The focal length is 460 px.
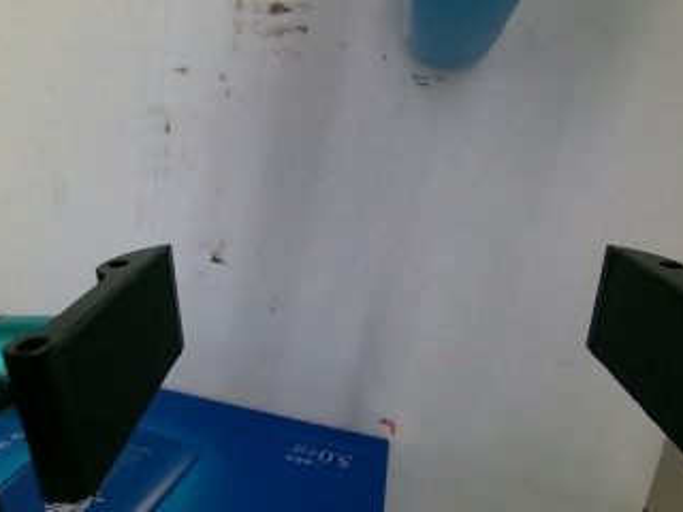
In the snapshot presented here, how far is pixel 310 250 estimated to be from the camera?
0.827 feet

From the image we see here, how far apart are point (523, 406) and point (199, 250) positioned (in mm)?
198

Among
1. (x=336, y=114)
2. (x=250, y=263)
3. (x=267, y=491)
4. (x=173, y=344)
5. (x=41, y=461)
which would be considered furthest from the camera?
(x=250, y=263)

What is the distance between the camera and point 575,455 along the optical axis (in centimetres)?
25.2

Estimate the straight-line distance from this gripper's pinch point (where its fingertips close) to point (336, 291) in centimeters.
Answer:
14.2

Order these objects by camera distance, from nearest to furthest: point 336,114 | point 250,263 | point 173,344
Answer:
1. point 173,344
2. point 336,114
3. point 250,263

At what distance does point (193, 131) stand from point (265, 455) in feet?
0.574

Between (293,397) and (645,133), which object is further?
(293,397)

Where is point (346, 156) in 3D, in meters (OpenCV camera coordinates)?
(0.003, -0.051, 0.241)

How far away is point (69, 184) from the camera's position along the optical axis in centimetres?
26.5

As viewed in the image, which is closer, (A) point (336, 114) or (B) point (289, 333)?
(A) point (336, 114)

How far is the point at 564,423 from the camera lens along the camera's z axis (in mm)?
249

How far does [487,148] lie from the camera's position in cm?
23.1

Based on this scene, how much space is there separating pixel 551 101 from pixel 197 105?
7.11 inches

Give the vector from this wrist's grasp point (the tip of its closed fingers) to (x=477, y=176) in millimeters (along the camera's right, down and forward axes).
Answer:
(58, -48, 120)

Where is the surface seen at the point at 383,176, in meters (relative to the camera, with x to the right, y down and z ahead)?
(0.021, -0.041, 0.240)

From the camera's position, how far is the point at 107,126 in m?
0.256

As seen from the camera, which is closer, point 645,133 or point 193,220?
point 645,133

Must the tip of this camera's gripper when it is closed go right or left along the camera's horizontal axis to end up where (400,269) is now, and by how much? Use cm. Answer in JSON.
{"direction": "right", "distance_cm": 2.1}

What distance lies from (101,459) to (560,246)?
0.223 m

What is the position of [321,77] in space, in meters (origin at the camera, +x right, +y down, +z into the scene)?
(-0.010, -0.091, 0.236)

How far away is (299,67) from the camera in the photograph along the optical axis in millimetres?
237

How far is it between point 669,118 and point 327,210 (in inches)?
6.71

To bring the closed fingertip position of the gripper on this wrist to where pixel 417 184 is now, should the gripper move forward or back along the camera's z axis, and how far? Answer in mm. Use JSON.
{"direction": "forward", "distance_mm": 125}

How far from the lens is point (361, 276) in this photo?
251 mm

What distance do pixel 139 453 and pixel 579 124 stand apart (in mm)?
267

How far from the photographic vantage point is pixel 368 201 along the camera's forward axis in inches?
9.58
